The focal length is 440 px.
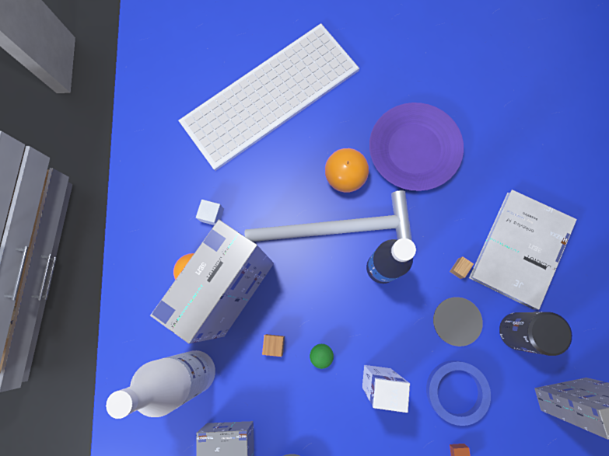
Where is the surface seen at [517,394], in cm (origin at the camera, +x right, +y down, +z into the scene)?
(37.2, 29.1, 77.1)

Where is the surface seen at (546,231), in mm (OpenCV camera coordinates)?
(441, 7, 804)

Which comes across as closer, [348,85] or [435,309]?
[435,309]

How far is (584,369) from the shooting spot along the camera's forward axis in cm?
77.4

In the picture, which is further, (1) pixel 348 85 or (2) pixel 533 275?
(1) pixel 348 85

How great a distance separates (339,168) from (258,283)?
10.12 inches

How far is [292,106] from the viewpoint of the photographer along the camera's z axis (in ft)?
2.890

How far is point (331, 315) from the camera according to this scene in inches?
31.93

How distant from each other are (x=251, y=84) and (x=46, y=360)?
1409 mm

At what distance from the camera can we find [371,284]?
2.687 ft

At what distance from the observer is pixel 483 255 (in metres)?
0.801

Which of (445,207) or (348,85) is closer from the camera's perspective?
(445,207)

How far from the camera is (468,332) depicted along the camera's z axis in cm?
79.1

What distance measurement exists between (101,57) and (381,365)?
181.1 cm

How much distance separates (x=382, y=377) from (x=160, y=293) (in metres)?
0.439

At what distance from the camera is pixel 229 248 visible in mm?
622

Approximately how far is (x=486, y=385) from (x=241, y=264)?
0.475 meters

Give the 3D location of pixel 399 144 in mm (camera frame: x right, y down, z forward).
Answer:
(186, -164, 866)

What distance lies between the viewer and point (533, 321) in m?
0.679

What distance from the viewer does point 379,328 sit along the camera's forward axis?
0.803 m

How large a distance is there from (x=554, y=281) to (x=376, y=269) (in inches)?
14.06
